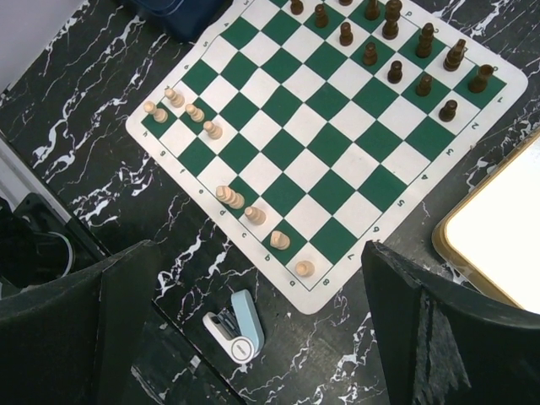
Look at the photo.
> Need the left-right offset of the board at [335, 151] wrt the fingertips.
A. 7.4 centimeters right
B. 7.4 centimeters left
A. 7.4 centimeters right
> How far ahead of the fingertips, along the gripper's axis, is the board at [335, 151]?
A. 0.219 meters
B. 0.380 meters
A. 0.219 meters
